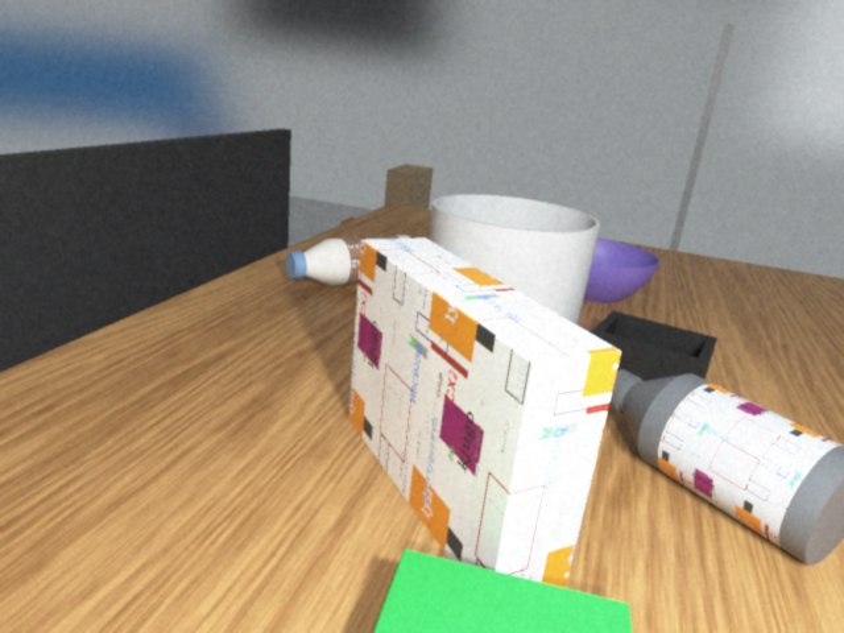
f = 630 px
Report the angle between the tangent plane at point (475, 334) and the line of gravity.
~0 deg
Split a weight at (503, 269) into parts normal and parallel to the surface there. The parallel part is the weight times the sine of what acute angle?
~89 deg
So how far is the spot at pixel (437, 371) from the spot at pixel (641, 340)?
~0.359 metres
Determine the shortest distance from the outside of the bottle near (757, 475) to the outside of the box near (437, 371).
~0.110 metres
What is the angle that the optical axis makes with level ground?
~21 deg
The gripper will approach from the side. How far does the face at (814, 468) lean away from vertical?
~53 deg
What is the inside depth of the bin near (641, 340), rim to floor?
~0.029 metres
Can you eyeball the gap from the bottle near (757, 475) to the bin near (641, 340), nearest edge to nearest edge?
~0.084 metres
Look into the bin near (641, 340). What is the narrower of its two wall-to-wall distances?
~0.060 metres
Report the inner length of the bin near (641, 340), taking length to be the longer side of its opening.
~0.083 metres
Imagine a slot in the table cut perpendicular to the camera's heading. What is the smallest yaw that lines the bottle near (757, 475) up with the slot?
~56 deg
